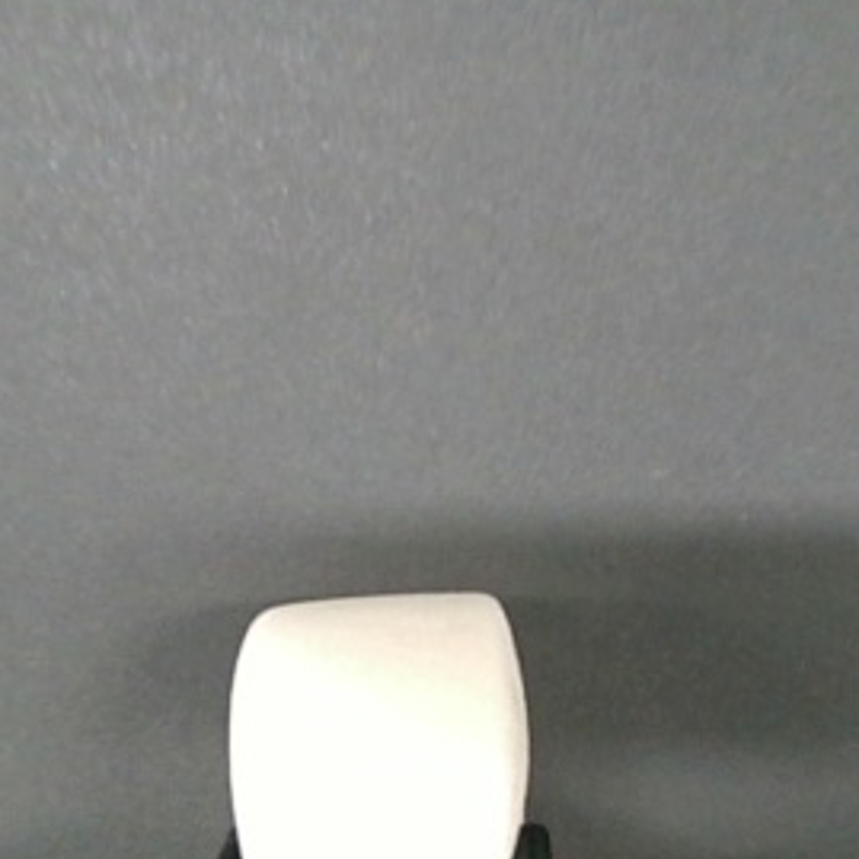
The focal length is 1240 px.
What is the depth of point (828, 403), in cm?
17.5
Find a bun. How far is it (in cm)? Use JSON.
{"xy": [372, 822], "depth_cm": 13.9}
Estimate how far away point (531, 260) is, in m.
0.173
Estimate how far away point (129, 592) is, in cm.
17.7
